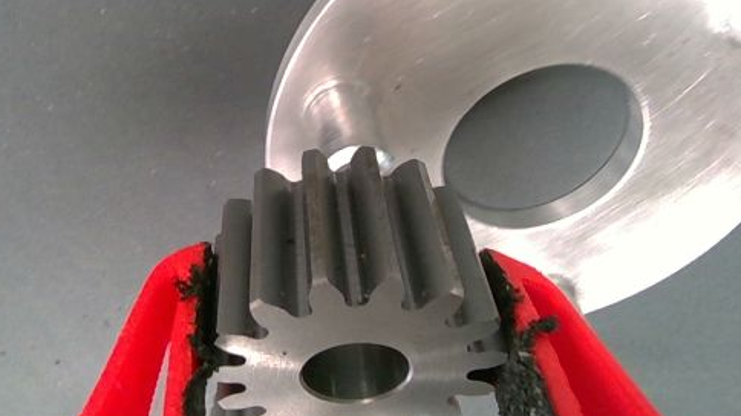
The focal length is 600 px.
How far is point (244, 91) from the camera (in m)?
0.139
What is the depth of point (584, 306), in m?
0.185
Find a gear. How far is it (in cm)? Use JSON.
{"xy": [359, 318], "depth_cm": 7.6}
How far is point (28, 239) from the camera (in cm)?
16.0
